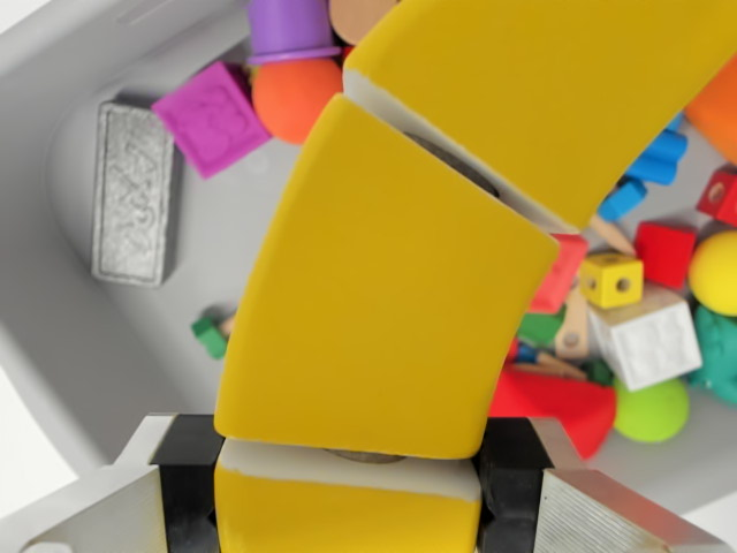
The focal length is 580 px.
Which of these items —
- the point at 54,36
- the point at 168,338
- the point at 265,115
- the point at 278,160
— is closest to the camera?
the point at 54,36

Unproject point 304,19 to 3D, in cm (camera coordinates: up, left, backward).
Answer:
(15.5, 4.4, -35.1)

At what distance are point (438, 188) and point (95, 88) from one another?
413 mm

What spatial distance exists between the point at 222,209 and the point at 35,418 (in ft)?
0.62

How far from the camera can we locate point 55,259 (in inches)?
16.53

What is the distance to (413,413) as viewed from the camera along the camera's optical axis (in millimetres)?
86

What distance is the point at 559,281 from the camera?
38.3 cm

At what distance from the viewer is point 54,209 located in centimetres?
43.2

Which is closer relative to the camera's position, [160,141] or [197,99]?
[197,99]

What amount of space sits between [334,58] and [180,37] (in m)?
0.11

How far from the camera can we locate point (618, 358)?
0.43 metres

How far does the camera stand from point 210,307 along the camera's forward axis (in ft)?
1.53

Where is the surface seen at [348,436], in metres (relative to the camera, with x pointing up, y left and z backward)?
(-0.023, 0.004, -0.086)

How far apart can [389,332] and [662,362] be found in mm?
409

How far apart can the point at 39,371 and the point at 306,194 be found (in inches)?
14.25

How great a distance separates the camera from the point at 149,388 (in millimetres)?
445

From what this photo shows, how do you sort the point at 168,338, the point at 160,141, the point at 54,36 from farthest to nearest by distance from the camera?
the point at 168,338
the point at 160,141
the point at 54,36

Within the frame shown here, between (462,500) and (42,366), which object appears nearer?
(462,500)

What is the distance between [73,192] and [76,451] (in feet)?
0.60

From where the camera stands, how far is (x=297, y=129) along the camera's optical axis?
36.3cm

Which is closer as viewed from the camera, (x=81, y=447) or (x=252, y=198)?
(x=81, y=447)

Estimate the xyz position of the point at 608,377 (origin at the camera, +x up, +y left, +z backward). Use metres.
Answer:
(-0.079, -0.183, -0.463)

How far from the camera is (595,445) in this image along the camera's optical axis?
1.477 feet
